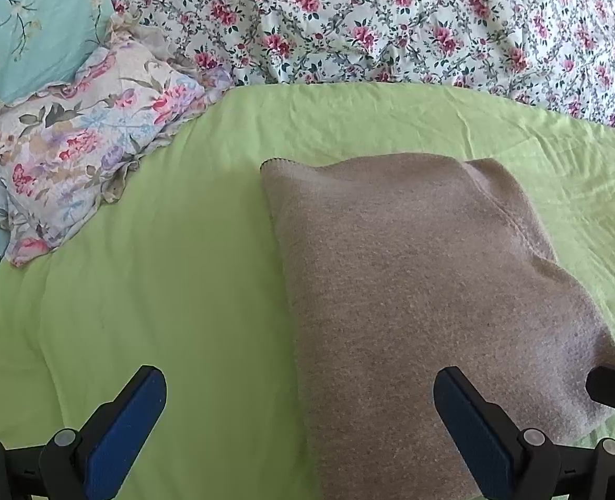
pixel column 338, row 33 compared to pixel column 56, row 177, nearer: pixel column 56, row 177
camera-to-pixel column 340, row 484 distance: 5 inches
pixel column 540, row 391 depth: 6 inches
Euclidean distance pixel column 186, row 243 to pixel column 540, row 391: 13 inches
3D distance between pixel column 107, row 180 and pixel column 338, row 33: 16 inches
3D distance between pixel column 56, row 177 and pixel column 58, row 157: 1 inch
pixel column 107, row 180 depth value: 15 inches
